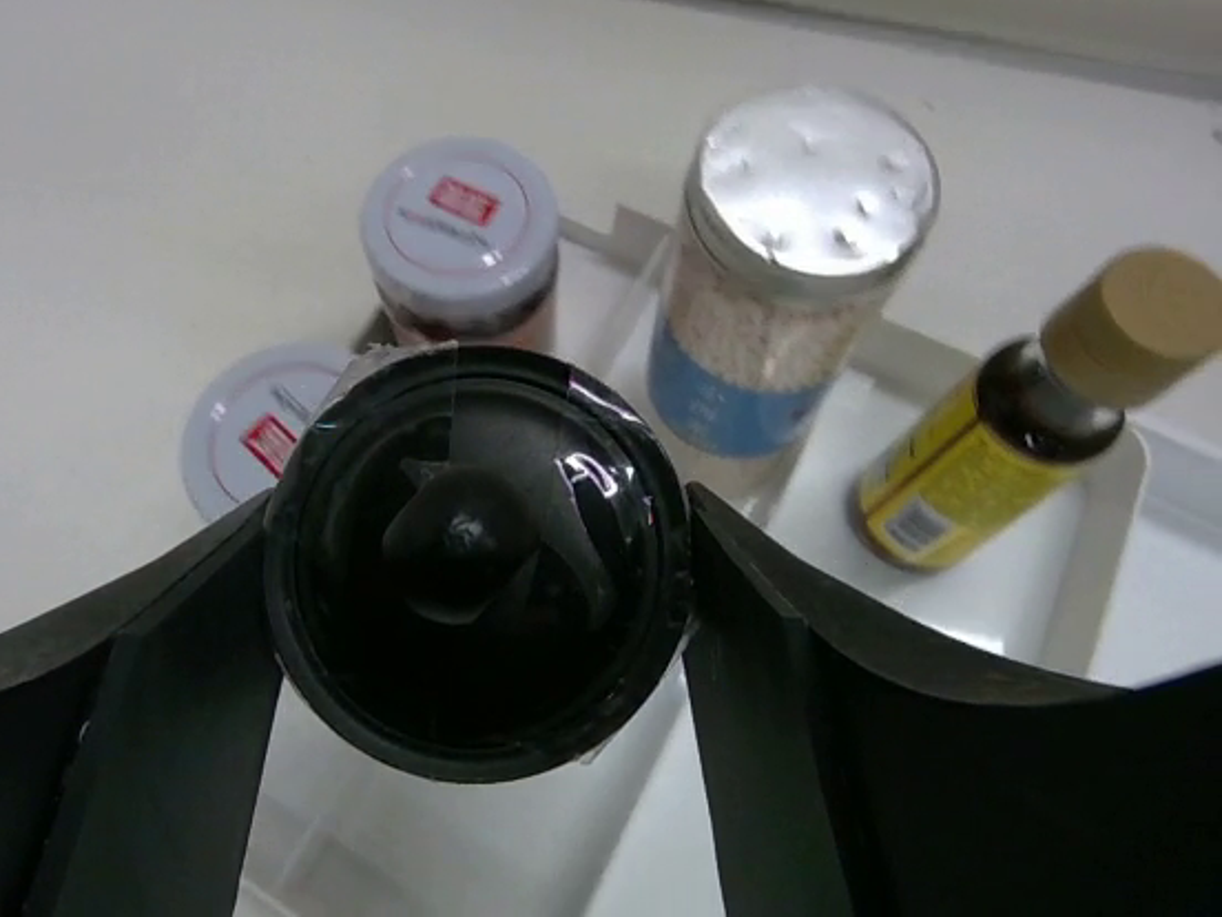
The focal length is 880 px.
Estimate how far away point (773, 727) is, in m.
0.088
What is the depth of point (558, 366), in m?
0.128
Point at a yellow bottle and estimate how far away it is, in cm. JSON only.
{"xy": [1017, 430], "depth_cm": 21.9}
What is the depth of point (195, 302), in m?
0.371
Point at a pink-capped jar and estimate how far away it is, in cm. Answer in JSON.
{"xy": [461, 213], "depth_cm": 26.7}
